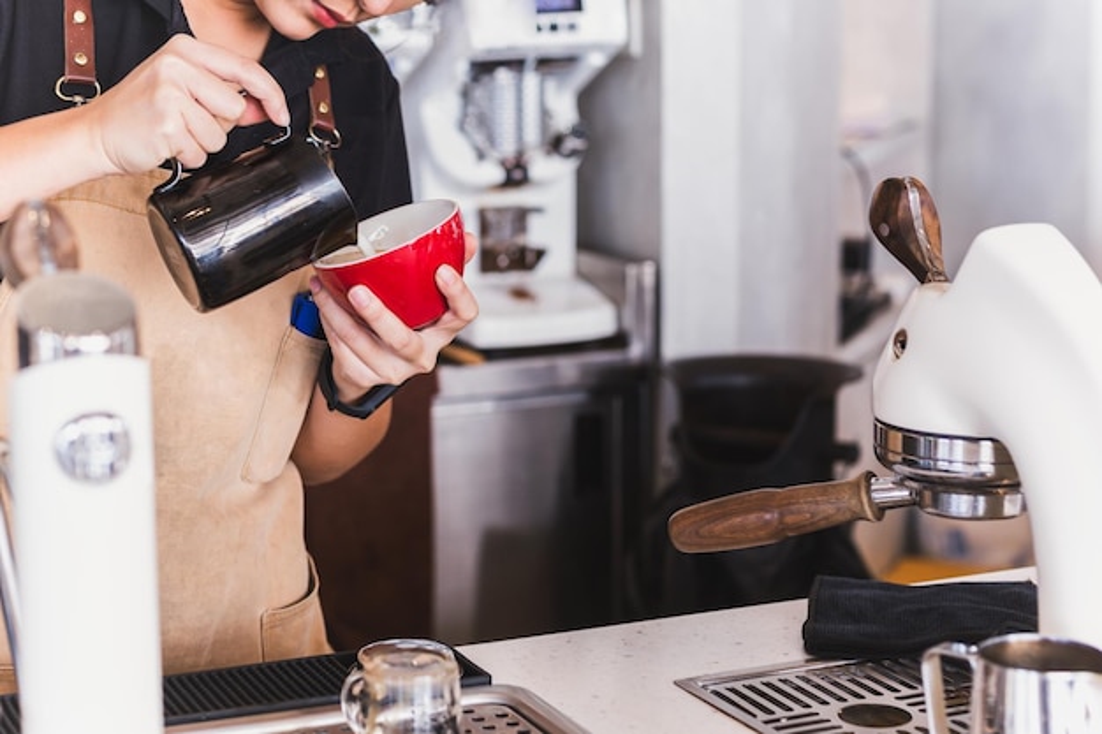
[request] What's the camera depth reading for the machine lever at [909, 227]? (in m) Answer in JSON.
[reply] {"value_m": 1.66}
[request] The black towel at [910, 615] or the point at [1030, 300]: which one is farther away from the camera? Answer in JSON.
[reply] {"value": "black towel at [910, 615]"}
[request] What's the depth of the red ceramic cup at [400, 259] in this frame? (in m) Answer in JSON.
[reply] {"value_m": 1.77}
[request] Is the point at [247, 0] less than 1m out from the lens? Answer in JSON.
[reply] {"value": false}
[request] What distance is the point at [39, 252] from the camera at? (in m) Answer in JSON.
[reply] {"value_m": 1.34}
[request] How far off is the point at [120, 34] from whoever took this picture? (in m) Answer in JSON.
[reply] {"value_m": 1.93}
